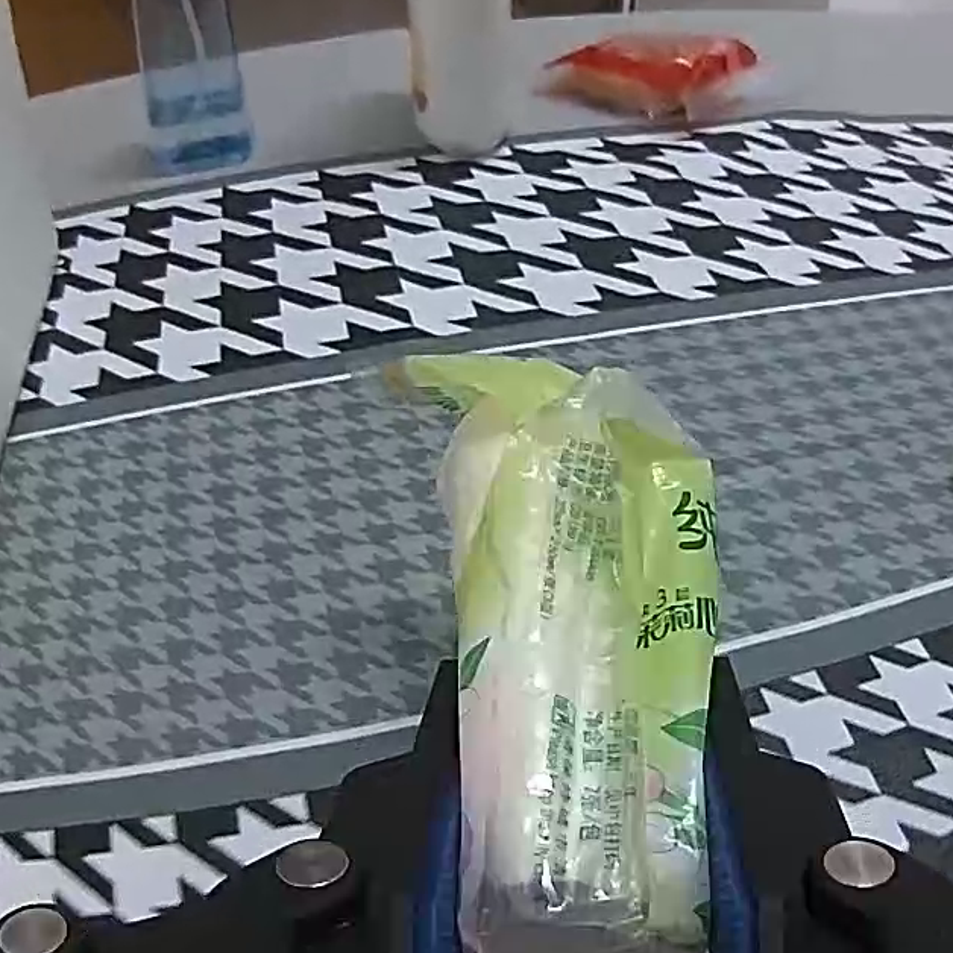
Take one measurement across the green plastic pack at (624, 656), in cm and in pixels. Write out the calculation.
Physical span ≈ 3.1 cm
Edge pixels: (458, 678), (716, 645)
Span in the image = sqrt((716 - 458)^2 + (678 - 645)^2) = 260 px
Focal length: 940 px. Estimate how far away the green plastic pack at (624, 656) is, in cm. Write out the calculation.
Depth = focal length * physical span / span in the image = 940 * 3.1 / 260 = 11.2 cm
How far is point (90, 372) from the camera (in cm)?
23.5
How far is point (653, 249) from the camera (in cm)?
28.7
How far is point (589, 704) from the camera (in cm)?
9.8
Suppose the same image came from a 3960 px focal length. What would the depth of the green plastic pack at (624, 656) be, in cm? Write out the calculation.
Depth = focal length * physical span / span in the image = 3960 * 3.1 / 260 = 47.2 cm
